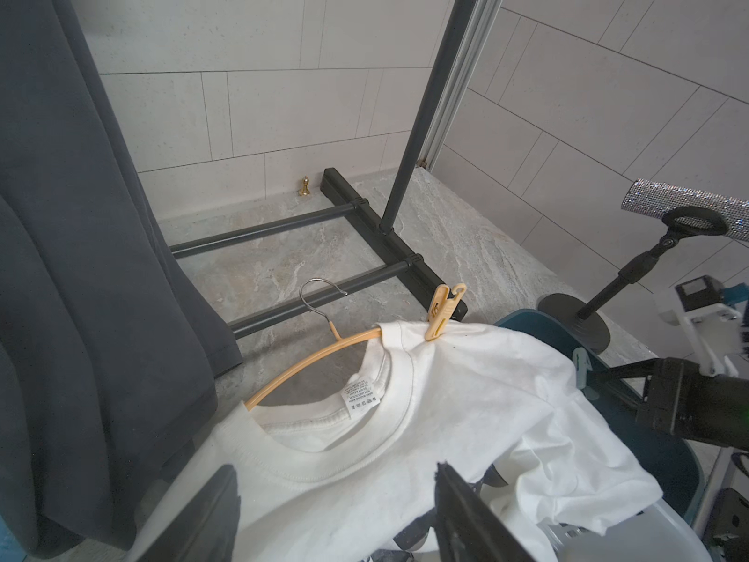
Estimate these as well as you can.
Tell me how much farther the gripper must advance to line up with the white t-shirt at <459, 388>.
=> 157 mm more.
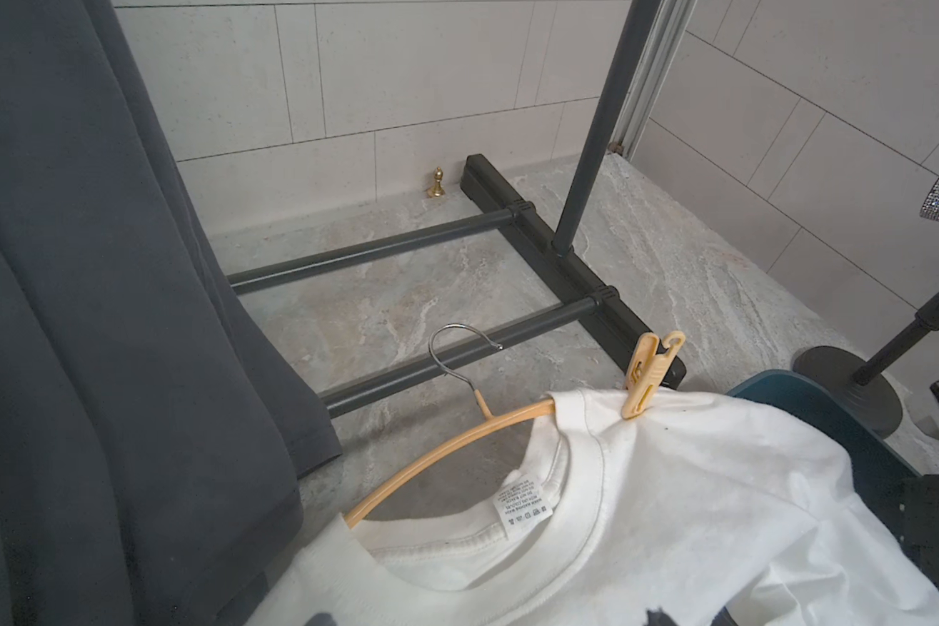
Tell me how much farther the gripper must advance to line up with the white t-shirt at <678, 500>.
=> 151 mm more.
